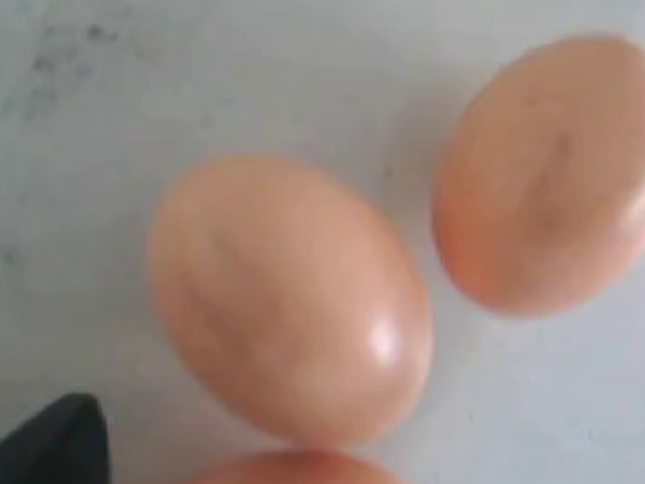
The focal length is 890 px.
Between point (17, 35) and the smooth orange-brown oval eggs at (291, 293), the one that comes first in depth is the smooth orange-brown oval eggs at (291, 293).
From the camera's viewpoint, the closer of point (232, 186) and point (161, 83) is point (232, 186).
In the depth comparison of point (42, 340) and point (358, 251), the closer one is point (358, 251).
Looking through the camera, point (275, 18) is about 18.0 centimeters away.
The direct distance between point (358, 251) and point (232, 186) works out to 2.3 centimeters.
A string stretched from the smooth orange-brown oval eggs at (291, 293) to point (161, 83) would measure 6.0 centimeters.
